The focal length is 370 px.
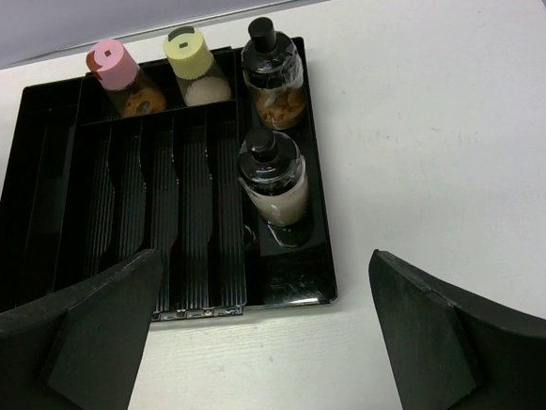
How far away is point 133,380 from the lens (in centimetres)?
12.1

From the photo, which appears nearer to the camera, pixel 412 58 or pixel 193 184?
pixel 193 184

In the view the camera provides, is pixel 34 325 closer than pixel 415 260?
Yes

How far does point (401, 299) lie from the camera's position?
111mm

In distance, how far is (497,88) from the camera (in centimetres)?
45.2

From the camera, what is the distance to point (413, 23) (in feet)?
1.66

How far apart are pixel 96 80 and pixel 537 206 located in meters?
0.55

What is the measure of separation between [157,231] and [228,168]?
4.49 inches

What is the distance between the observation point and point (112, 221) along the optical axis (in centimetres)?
44.2

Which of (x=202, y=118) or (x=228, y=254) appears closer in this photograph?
(x=228, y=254)

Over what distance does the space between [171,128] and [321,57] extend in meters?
0.22

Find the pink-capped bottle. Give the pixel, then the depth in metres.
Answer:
(121, 77), 0.421 metres

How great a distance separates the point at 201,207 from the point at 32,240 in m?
0.23

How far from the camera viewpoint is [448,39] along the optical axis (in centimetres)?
48.7

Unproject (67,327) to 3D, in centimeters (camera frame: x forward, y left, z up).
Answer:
(8.2, 4.7, -2.8)

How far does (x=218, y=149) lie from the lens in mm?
466

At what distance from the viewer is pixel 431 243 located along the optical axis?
0.40m

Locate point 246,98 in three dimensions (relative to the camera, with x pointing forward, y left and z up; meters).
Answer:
(0.477, 0.034, 0.137)
